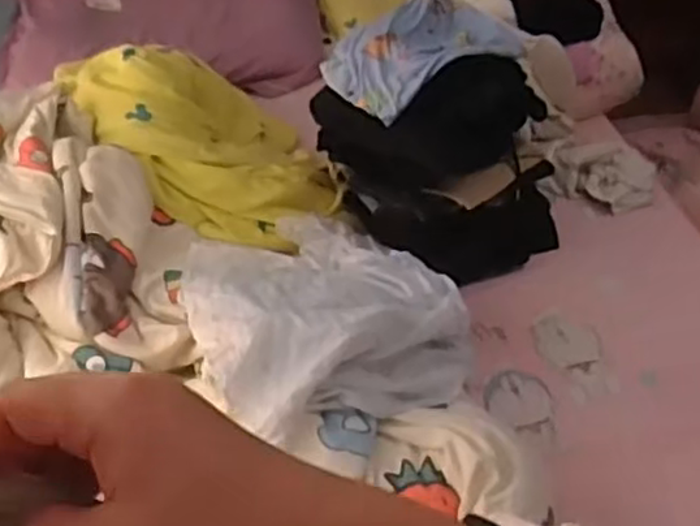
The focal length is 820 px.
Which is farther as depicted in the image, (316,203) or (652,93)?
(652,93)

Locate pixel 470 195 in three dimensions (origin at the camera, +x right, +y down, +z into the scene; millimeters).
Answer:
(182, -102, 1248)

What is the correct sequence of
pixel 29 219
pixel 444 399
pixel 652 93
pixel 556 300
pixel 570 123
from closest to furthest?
pixel 444 399 < pixel 29 219 < pixel 556 300 < pixel 570 123 < pixel 652 93

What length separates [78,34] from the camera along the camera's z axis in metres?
1.773

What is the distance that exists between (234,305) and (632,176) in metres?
0.800

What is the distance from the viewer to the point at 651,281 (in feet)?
4.139

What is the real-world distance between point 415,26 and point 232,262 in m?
0.438

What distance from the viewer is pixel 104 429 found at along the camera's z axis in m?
0.269

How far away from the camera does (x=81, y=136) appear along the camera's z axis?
1269mm

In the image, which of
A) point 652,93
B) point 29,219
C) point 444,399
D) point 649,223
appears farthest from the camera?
point 652,93

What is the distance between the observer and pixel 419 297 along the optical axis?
1071mm

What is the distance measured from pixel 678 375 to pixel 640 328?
0.346 feet

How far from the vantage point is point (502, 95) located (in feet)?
3.996

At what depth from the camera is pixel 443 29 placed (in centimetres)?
120.8

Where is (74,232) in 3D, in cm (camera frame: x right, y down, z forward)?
(-38.1, -4.2, 112.4)

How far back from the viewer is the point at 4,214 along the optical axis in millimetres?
1127

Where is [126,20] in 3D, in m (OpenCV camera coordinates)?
(-0.502, -0.546, 1.819)

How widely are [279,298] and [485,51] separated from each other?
0.472 meters

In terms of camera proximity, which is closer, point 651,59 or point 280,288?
point 280,288

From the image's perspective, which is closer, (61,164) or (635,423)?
(635,423)

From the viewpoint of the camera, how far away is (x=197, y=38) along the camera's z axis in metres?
1.785

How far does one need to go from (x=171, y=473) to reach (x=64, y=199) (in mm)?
959

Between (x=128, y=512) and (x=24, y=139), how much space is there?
107.5 centimetres
